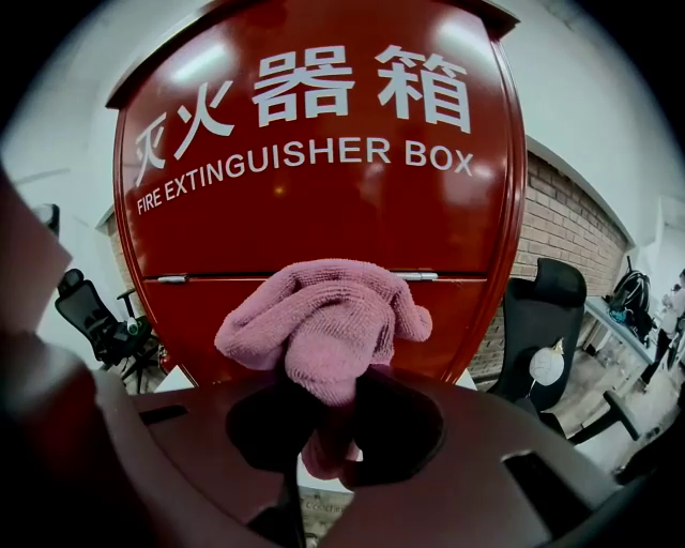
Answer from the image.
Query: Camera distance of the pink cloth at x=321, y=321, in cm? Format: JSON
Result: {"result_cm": 8.3}
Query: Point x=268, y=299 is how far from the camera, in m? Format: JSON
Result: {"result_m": 0.090}
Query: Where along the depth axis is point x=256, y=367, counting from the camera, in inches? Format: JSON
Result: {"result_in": 3.2}
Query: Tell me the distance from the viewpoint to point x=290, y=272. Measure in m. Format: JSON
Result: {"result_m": 0.094}
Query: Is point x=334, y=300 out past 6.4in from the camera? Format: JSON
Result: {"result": false}
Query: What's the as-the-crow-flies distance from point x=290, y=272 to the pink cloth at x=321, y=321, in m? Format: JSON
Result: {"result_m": 0.035}
